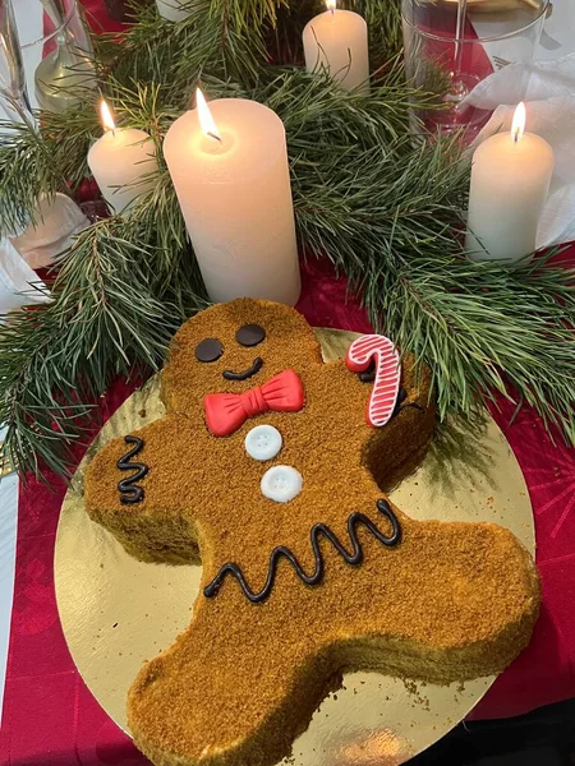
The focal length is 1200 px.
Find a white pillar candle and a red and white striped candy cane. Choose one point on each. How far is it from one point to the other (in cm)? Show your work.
White pillar candle: pixel (235, 198), depth ~ 80.5 cm
Red and white striped candy cane: pixel (382, 374), depth ~ 79.5 cm
Gap across the image ~ 15.3 cm
Depth gap = 80.5 - 79.5 = 1.0 cm
Total distance = sqrt(gap across the image**2 + depth gap**2) = sqrt(15.3**2 + 1.0**2) = 15.3 cm
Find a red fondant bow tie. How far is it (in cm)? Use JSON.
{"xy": [253, 402], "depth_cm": 79.7}
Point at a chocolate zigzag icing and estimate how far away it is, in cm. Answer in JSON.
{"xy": [316, 549], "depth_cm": 73.8}
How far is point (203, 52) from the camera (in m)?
0.970
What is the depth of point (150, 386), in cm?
87.0
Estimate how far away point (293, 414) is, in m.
0.797
